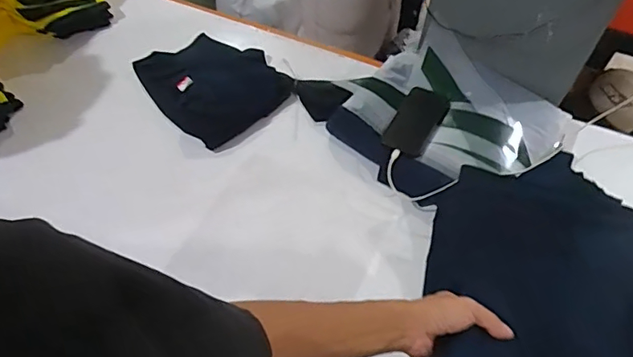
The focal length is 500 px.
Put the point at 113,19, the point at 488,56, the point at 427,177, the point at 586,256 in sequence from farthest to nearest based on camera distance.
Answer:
1. the point at 113,19
2. the point at 488,56
3. the point at 427,177
4. the point at 586,256

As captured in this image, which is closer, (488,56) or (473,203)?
(473,203)

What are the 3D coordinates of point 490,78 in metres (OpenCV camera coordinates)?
(0.368, -0.211, 1.056)

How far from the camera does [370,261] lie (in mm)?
876

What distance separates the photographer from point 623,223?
0.848m

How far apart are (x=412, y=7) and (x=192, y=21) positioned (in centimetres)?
147.0

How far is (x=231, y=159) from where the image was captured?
3.212 ft

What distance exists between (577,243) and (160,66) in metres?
0.899

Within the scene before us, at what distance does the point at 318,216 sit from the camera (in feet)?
2.962

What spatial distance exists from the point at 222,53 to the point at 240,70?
7.8cm

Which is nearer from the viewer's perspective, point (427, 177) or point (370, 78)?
point (427, 177)

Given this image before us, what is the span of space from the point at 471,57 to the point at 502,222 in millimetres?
381

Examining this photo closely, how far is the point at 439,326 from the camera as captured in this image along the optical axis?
547 millimetres

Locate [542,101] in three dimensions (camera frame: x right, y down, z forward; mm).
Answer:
(470, -159, 1037)

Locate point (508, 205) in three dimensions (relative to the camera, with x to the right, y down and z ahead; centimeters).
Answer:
(32.3, 4.5, 84.1)

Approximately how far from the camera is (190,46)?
112.7cm

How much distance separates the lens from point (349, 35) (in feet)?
5.949

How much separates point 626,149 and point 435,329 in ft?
2.486

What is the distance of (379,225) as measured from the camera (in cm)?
90.3

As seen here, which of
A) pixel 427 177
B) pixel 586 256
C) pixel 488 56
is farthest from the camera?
pixel 488 56

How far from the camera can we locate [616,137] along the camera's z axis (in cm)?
104.3

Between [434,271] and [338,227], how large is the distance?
183 millimetres

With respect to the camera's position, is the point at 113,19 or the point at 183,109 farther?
the point at 113,19
